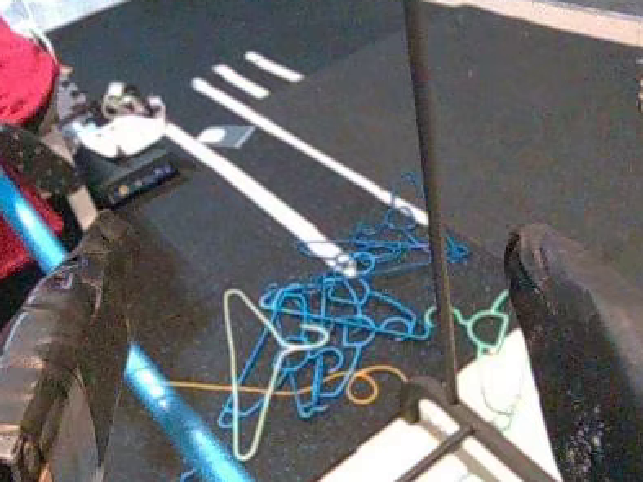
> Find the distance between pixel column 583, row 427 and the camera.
~83 mm
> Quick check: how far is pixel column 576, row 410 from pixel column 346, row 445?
~995 mm
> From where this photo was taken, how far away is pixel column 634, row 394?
~76 mm
